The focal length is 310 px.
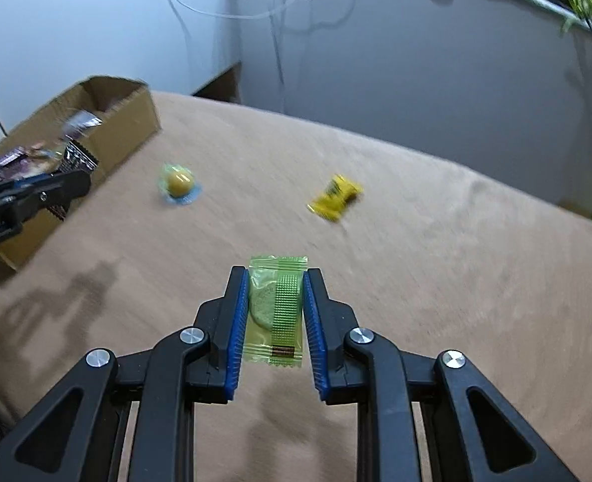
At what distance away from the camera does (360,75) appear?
625 millimetres

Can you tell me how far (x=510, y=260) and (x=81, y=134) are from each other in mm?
441

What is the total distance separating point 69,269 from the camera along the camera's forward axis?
218 millimetres

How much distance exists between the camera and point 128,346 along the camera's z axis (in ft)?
0.611

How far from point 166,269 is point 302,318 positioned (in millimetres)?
151

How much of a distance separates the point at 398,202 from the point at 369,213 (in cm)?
3.2

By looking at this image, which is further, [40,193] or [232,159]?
[232,159]

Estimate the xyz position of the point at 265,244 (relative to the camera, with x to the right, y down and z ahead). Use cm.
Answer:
(-2.3, 0.3, 24.1)

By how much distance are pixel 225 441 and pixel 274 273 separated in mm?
120

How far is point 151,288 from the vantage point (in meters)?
0.215

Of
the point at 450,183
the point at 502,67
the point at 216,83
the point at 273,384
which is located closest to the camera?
the point at 273,384

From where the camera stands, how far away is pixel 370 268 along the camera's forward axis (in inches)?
8.96

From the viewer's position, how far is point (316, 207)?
0.258 meters

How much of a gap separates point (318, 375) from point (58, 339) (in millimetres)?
222

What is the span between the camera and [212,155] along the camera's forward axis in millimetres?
301

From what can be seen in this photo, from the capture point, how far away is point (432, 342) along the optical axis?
0.192m

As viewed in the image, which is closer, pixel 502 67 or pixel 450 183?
pixel 450 183

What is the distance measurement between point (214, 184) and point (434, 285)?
211 millimetres

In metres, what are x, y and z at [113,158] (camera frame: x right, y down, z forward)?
(-0.196, -0.085, 0.281)

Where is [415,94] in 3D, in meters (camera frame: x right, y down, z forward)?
(0.275, -0.318, 0.599)

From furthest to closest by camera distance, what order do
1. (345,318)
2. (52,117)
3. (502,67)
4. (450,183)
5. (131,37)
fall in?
1. (502,67)
2. (131,37)
3. (52,117)
4. (450,183)
5. (345,318)

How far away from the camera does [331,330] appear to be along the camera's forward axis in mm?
84

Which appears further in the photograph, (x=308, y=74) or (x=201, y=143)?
(x=308, y=74)
